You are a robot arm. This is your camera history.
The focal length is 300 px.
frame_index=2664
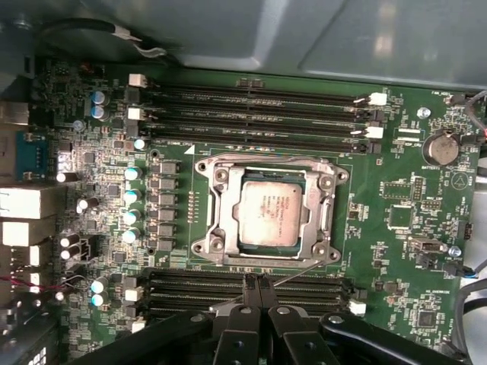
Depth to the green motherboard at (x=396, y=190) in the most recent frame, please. ~21.2 cm
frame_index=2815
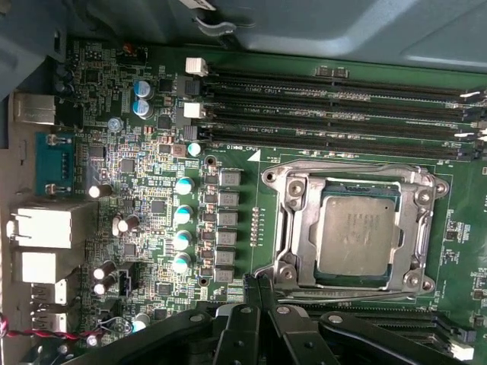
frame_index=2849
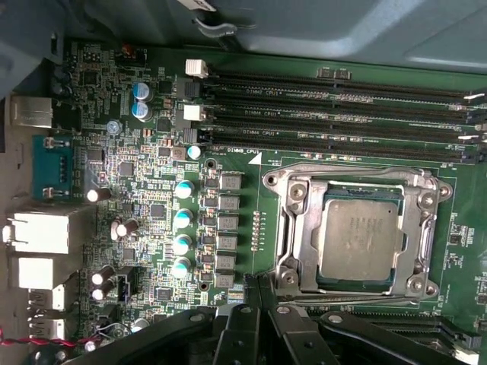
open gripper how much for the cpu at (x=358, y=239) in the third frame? ~4.2 cm
